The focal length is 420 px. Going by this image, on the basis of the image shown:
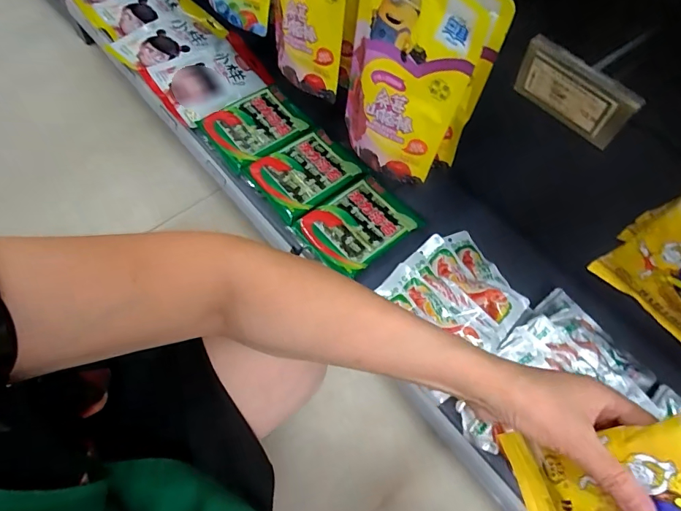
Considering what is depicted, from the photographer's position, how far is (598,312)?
25.72 inches

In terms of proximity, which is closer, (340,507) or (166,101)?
(340,507)

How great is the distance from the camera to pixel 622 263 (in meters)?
0.428

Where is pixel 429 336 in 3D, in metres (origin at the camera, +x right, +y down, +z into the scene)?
(0.063, 0.058, 0.299)

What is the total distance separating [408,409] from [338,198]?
38.2 cm

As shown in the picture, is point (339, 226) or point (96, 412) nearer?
point (96, 412)

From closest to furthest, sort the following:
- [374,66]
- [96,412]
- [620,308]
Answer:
[96,412] → [374,66] → [620,308]

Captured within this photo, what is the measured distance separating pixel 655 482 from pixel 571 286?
18.68 inches

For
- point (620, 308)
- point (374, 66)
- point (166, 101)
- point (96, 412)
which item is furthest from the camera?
point (166, 101)

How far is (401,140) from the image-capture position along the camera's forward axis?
51.2 centimetres

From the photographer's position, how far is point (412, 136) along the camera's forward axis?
50.0cm

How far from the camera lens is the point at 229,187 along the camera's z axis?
75.4 centimetres

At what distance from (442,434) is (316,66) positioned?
1.804 ft

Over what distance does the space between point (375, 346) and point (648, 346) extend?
0.529m

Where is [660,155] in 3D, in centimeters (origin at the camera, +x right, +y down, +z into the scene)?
(44.9, -14.0, 58.9)

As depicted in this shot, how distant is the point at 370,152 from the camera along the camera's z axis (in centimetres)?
55.7

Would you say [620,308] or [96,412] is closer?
[96,412]

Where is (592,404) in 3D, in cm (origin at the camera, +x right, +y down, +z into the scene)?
(17.3, 10.2, 28.9)

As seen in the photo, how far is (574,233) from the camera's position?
0.684m

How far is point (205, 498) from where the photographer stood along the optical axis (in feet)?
1.048

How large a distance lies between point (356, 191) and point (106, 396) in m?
0.498

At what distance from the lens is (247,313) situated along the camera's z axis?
29.5 cm

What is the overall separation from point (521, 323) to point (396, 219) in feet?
0.844
